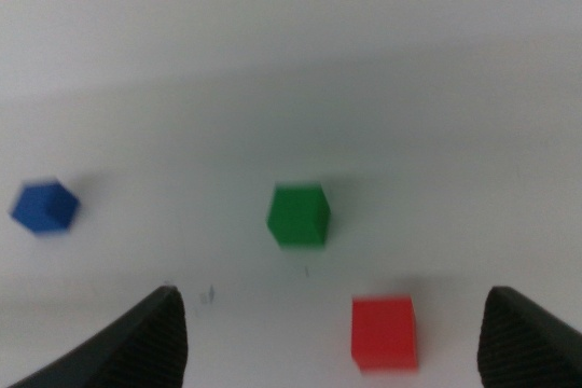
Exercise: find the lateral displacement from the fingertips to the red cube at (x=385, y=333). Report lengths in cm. right 5.6 cm
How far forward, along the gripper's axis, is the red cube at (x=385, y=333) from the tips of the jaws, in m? 0.232 m
